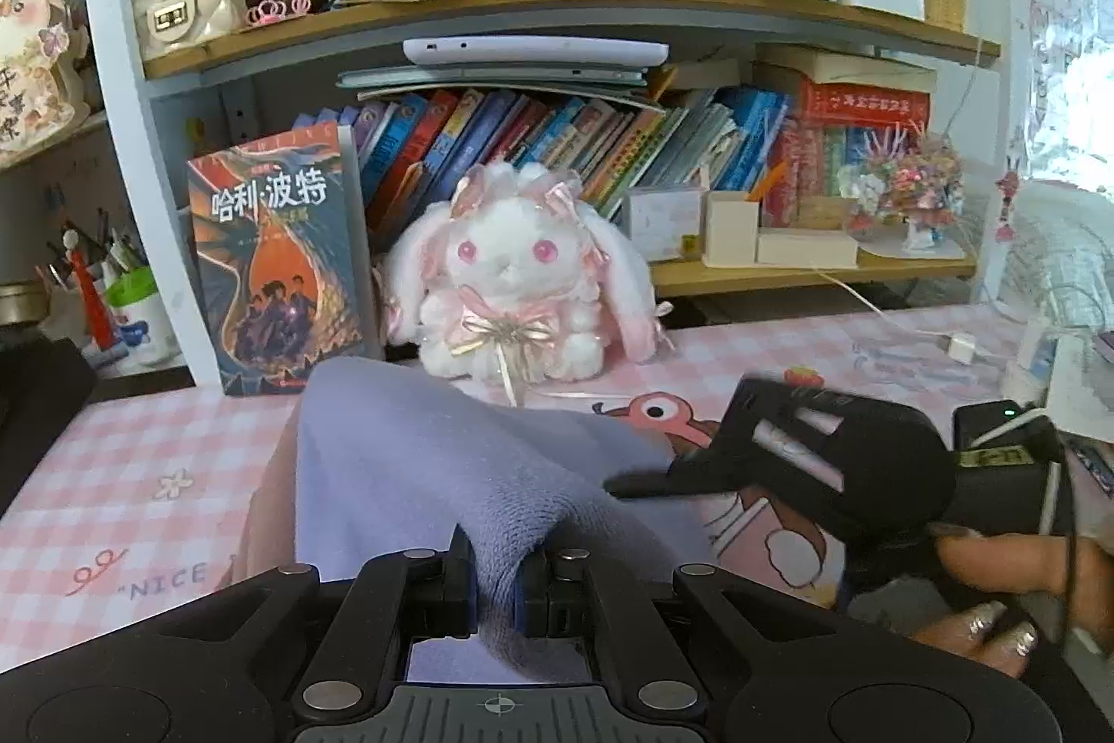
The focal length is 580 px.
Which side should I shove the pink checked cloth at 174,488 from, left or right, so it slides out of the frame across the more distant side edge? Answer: left
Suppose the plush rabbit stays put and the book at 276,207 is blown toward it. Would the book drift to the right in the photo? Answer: yes
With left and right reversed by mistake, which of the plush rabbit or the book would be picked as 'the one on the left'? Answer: the plush rabbit
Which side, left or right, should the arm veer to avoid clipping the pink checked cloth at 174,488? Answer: right
